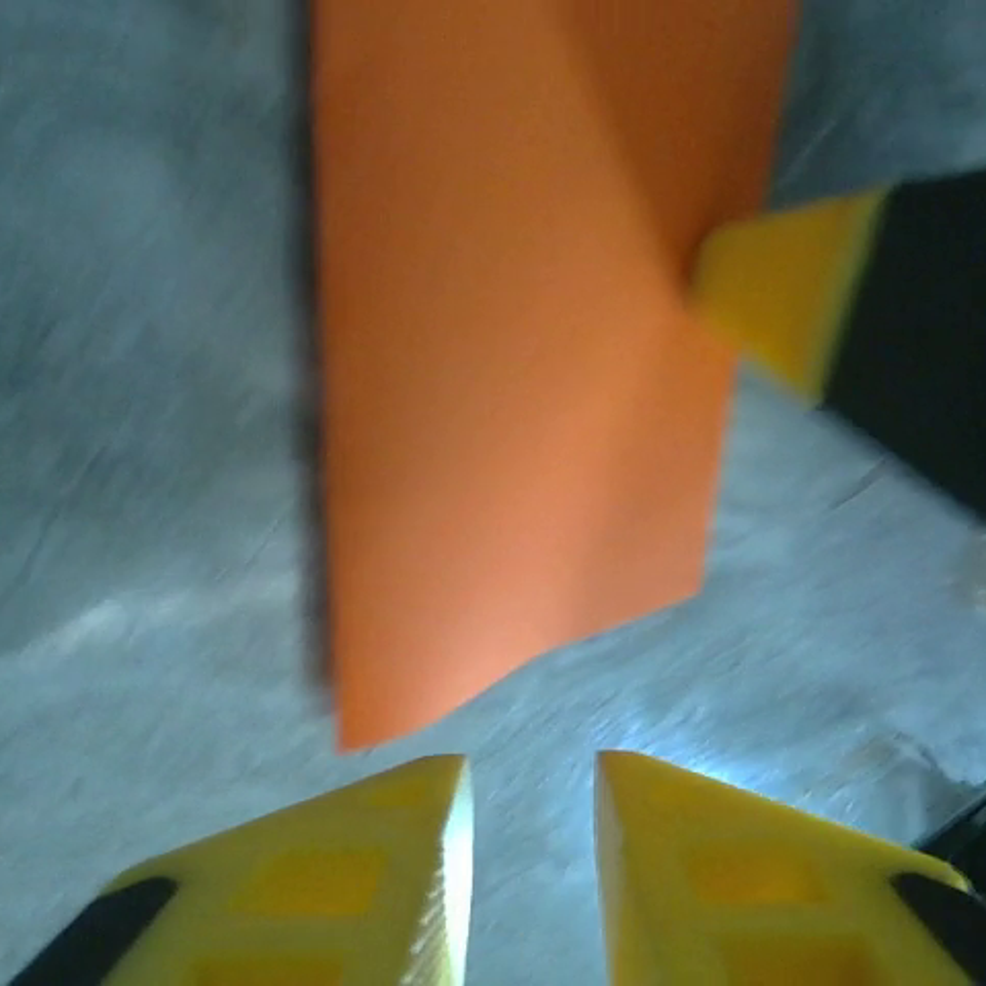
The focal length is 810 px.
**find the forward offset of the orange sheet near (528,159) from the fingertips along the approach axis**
Roughly 66 millimeters.

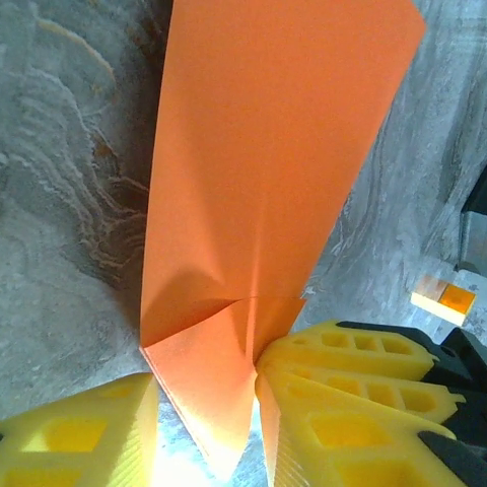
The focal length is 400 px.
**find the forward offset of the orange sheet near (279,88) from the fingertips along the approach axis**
Roughly 36 millimeters.

